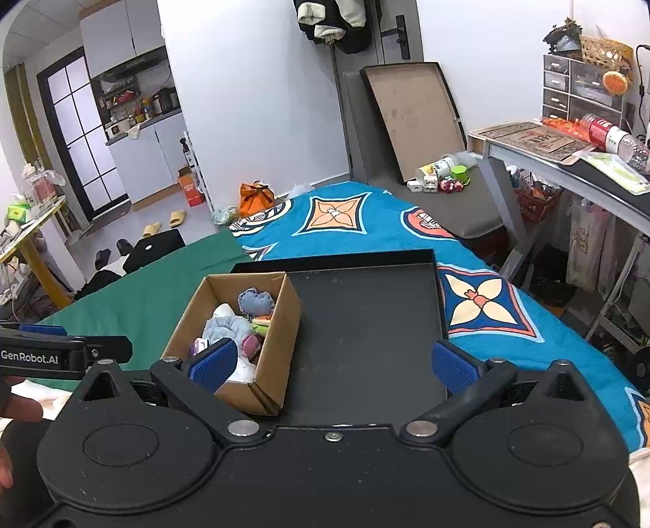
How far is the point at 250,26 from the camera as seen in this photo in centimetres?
121.4

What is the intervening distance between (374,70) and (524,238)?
0.689 m

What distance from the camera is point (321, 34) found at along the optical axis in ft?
3.480

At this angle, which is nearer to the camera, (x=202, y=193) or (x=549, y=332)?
(x=549, y=332)

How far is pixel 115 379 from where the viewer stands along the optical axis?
0.211 ft

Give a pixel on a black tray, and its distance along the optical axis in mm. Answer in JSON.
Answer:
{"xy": [365, 325], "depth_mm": 476}

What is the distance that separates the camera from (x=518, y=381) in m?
0.074

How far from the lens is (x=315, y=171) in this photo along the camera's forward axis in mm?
1880

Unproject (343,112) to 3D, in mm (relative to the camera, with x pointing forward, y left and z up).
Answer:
(1719, -57, 966)

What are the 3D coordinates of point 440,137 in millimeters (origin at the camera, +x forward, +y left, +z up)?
(964, -380, 463)

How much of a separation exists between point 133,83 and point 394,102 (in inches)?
110.71

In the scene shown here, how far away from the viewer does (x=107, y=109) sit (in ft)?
6.833

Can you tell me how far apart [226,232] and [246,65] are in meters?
1.163

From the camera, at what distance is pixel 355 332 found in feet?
1.536

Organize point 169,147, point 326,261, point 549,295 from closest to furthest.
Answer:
point 326,261
point 549,295
point 169,147

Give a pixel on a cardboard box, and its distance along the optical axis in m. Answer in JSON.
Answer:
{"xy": [280, 325], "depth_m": 0.399}

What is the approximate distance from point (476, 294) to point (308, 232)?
0.415 m

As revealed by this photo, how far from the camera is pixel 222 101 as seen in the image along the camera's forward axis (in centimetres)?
143.3

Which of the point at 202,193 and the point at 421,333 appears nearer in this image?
the point at 421,333
